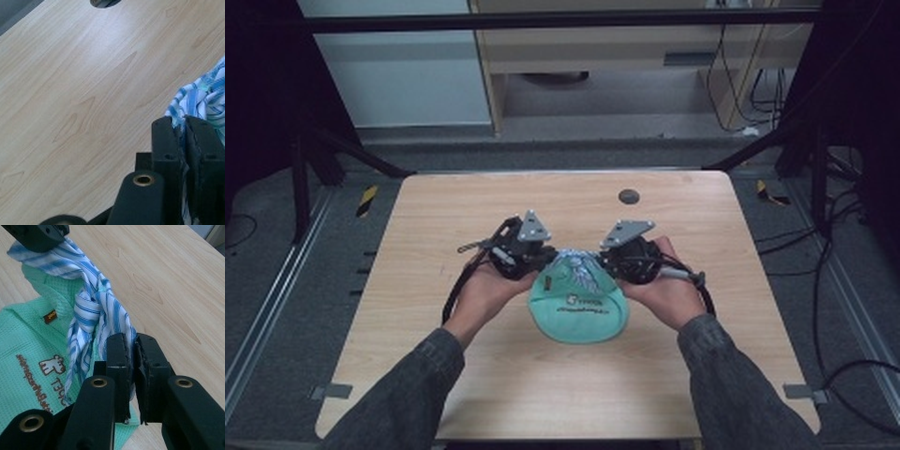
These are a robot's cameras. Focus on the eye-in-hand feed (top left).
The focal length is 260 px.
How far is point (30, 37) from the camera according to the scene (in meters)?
0.360

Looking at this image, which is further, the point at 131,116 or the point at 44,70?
the point at 44,70

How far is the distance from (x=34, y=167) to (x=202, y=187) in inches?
8.25

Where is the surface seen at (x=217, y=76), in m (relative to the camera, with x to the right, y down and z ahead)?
(0.051, -0.018, 0.121)

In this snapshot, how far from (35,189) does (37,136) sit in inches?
2.13

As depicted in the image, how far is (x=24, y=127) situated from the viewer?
283 mm

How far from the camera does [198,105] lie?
0.103 meters

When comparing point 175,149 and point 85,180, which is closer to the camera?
point 175,149

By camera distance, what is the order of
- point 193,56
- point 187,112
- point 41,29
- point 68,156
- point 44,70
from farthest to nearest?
point 41,29, point 44,70, point 193,56, point 68,156, point 187,112

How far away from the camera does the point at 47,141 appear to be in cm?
26.6

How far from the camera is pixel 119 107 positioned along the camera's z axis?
0.262m

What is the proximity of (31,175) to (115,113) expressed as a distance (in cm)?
9.5

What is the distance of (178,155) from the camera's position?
7.6cm

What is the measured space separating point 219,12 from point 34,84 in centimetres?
22.8

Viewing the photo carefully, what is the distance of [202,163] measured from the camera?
0.230 ft

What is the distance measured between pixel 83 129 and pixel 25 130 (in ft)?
0.206

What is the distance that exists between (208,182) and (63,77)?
256 millimetres

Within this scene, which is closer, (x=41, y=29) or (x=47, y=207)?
(x=47, y=207)

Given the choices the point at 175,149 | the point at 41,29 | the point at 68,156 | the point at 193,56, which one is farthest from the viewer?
the point at 41,29

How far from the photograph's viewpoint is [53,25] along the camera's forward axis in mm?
360

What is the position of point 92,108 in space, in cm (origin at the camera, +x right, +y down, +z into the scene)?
(-1.9, -0.3, 27.1)

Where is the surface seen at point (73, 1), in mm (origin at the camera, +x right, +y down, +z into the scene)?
(-51, -152, 378)

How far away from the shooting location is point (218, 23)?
285 mm
